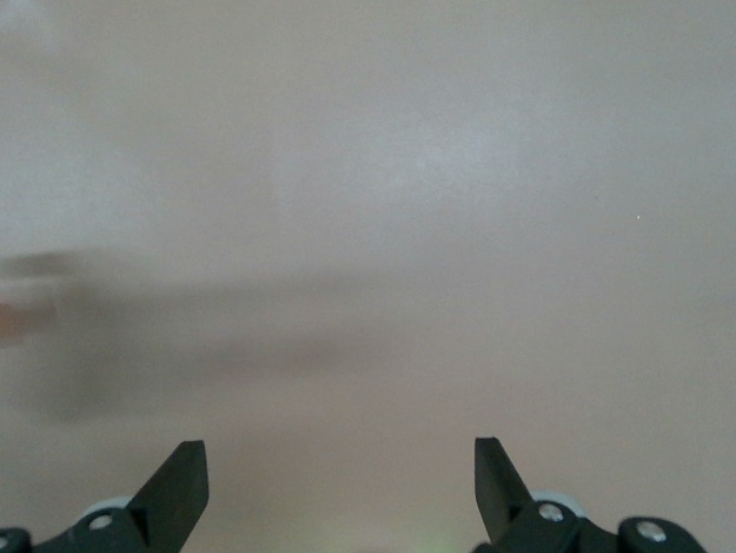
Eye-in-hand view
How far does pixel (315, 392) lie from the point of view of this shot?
I'd estimate 67.2 cm.
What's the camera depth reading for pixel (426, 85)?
Roughly 60.0 cm.
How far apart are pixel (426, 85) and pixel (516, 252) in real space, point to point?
Roughly 25.7 cm in a straight line.
